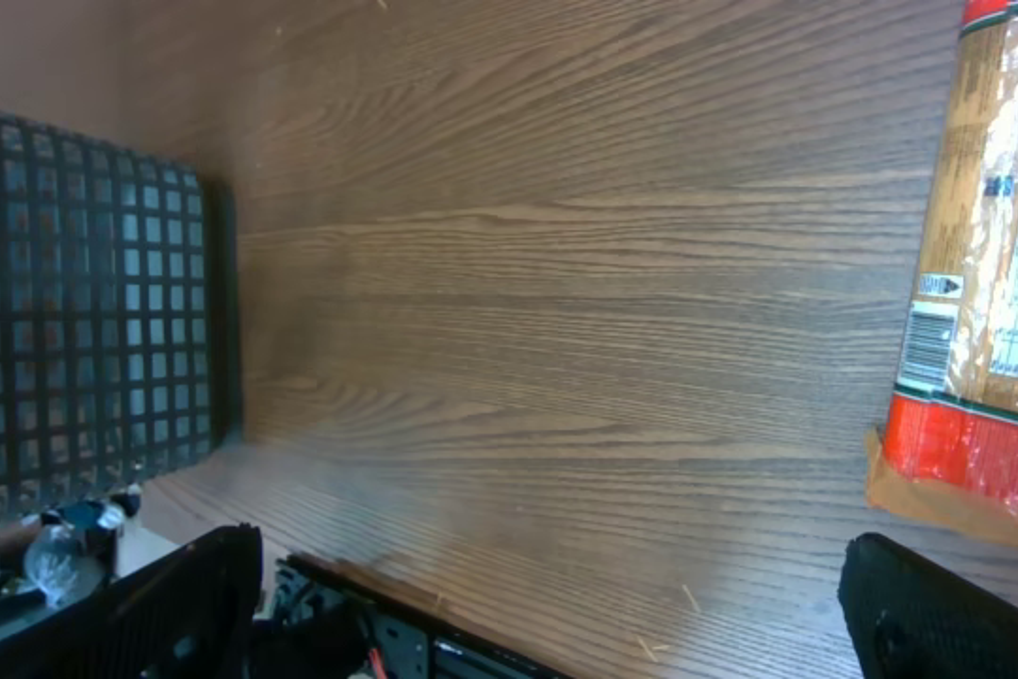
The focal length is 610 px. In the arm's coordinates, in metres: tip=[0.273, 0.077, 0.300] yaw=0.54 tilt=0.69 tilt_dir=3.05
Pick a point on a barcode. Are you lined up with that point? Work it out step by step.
Barcode: at (932, 317)
Where the gripper would land, going straight down: (851, 379)
Offset right in the image ~ 0.040 m
Offset up in the image ~ 0.037 m
Image right, in the arm's axes = (cos(yaw), sin(yaw)) = (cos(0.54), sin(0.54)) = (0.858, 0.514)
Image up, in the arm's axes = (-sin(yaw), cos(yaw)) = (-0.514, 0.858)
Move = offset right * image right + offset up * image up = 0.040 * (0.858, 0.514) + 0.037 * (-0.514, 0.858) = (0.015, 0.052) m
Goal = tip + move = (0.273, 0.077) + (0.015, 0.052) = (0.288, 0.129) m
Distance to move = sqrt(0.015**2 + 0.052**2) = 0.054 m
Lined up (within 0.02 m)? 0.054 >= 0.02, so no
